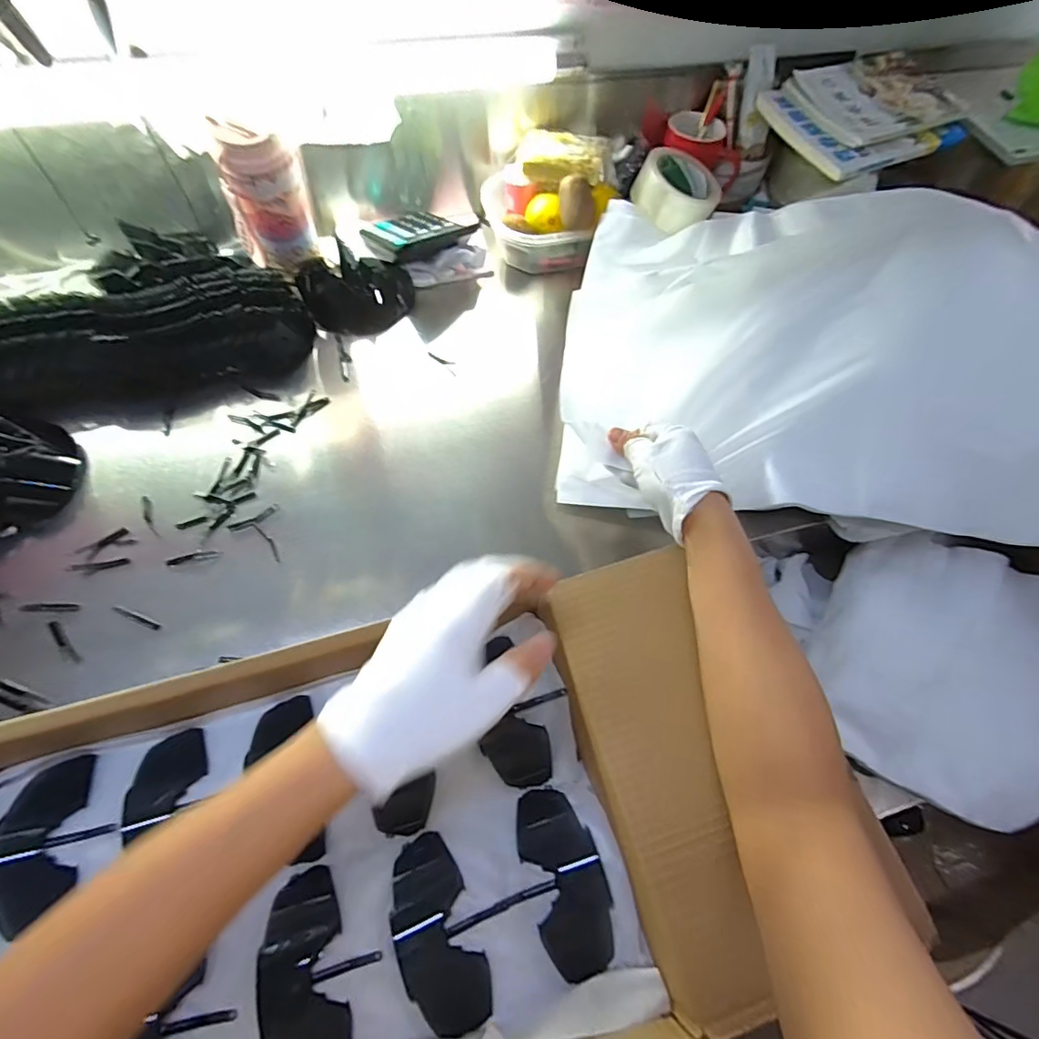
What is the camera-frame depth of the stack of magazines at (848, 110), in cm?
71.0
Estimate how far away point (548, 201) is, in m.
0.649
